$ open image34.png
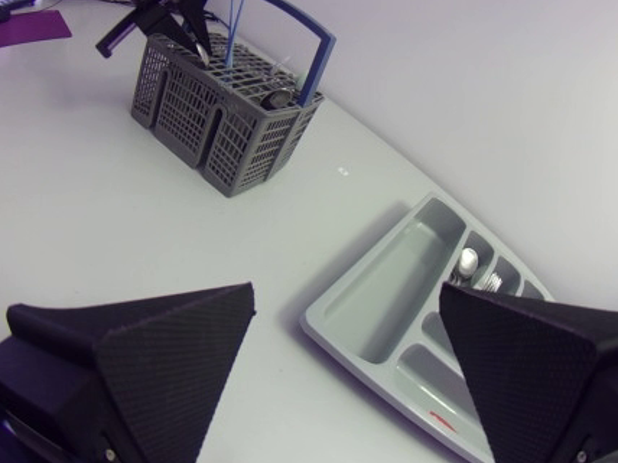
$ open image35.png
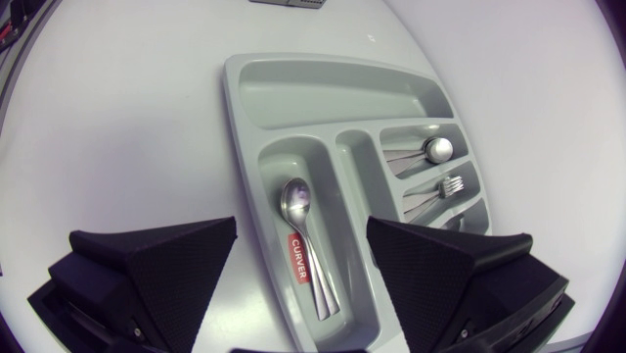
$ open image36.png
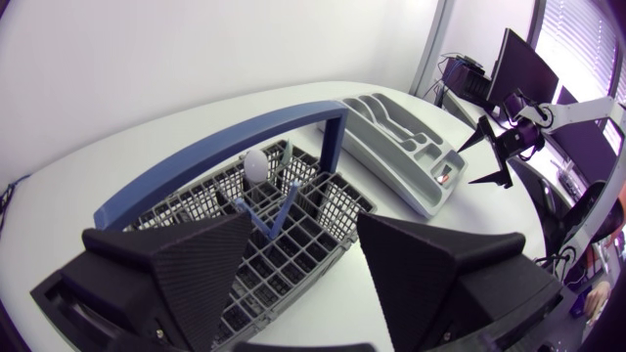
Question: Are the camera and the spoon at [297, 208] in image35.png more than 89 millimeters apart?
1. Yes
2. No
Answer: 1. Yes

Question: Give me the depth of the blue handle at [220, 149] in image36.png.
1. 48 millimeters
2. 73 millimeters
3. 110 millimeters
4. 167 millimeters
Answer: 3. 110 millimeters

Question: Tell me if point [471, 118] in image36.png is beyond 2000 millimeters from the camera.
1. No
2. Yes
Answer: 1. No

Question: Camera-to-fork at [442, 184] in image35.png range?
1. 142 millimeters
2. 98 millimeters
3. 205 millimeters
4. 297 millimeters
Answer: 4. 297 millimeters

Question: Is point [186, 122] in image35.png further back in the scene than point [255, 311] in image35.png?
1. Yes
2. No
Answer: 1. Yes

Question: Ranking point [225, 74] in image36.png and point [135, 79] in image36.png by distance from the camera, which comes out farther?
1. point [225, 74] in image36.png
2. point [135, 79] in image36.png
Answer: 1. point [225, 74] in image36.png

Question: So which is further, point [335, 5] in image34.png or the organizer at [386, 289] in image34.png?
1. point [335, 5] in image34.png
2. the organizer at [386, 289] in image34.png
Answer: 1. point [335, 5] in image34.png

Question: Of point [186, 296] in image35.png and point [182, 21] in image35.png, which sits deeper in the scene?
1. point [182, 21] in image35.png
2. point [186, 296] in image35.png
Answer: 1. point [182, 21] in image35.png

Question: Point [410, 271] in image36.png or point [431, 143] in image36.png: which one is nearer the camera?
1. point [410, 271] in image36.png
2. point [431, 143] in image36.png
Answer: 1. point [410, 271] in image36.png

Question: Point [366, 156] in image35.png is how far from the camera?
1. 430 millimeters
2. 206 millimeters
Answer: 2. 206 millimeters

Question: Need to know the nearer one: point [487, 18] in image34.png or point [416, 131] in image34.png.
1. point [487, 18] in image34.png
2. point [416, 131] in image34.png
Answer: 1. point [487, 18] in image34.png

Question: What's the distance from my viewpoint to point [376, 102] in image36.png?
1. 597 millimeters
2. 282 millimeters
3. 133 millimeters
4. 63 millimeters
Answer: 1. 597 millimeters

